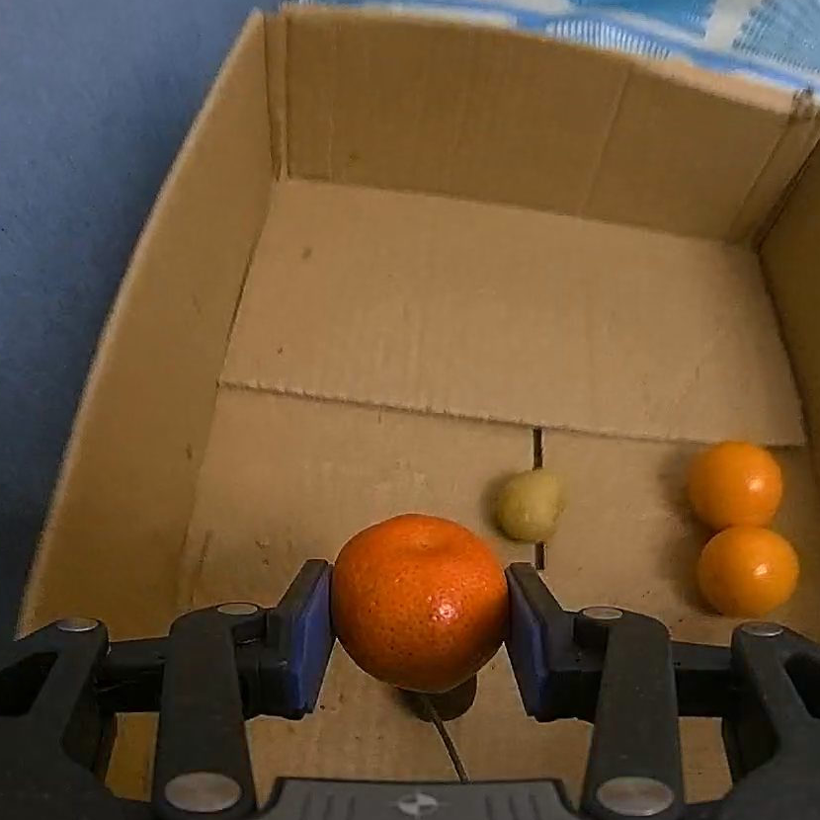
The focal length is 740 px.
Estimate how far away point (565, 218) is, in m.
0.376
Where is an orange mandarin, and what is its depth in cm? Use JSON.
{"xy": [417, 602], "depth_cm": 12.6}
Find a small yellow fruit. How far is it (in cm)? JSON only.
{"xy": [531, 505], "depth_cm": 27.1}
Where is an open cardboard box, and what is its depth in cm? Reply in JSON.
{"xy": [128, 374], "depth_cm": 19.9}
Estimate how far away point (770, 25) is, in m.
0.486
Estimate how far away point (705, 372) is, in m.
0.331
